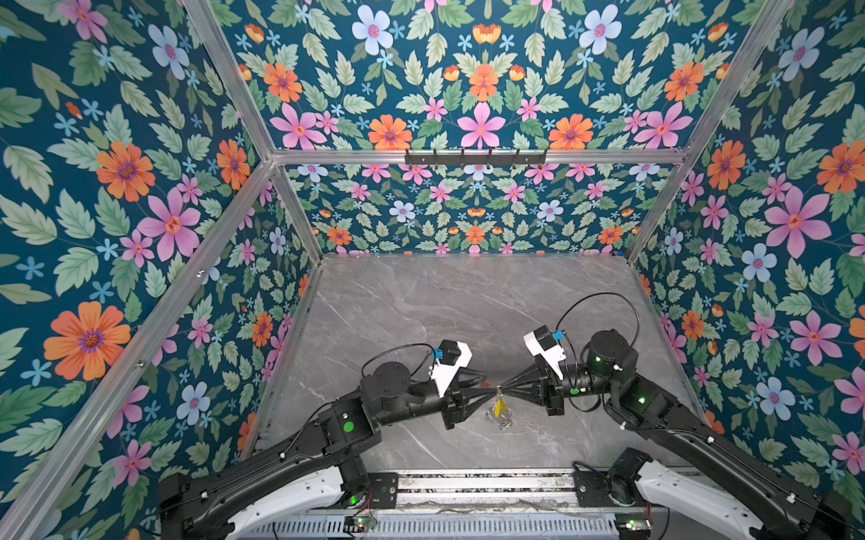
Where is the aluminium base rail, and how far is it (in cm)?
(490, 491), 76.8 cm
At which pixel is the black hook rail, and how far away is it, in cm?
(435, 159), 93.7 cm
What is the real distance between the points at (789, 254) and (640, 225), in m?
0.505
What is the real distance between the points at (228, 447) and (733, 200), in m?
1.391
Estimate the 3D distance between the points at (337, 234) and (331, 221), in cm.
5.7
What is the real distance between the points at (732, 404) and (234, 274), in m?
1.302
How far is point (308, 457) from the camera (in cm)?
47.0
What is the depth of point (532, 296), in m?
1.118
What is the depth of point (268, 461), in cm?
45.9
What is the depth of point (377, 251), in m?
1.256
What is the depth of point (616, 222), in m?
1.160
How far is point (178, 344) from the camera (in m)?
0.674
